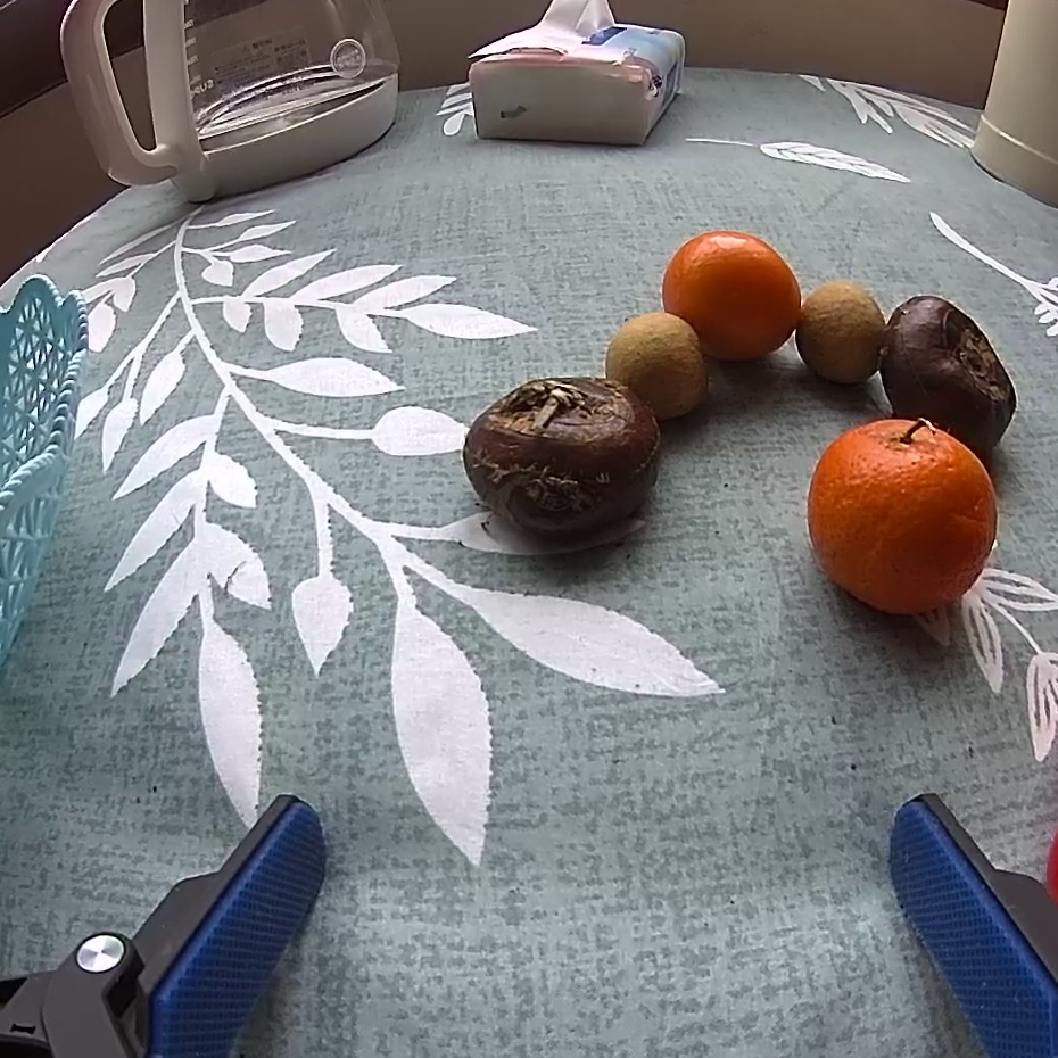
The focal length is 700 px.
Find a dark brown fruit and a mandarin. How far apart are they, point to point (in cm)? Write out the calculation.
Dark brown fruit: at (562, 456), depth ≈ 13.3 cm
Mandarin: at (897, 502), depth ≈ 11.6 cm
Difference across the image ≈ 6.1 cm
Depth difference = 13.3 - 11.6 = 1.7 cm
Total distance = √(difference across the image² + depth difference²) = √(6.1² + 1.7²) = 6.3 cm
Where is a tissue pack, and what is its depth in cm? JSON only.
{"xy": [581, 76], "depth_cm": 26.9}
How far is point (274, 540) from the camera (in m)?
0.147
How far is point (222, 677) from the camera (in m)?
0.127
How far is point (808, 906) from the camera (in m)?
0.103
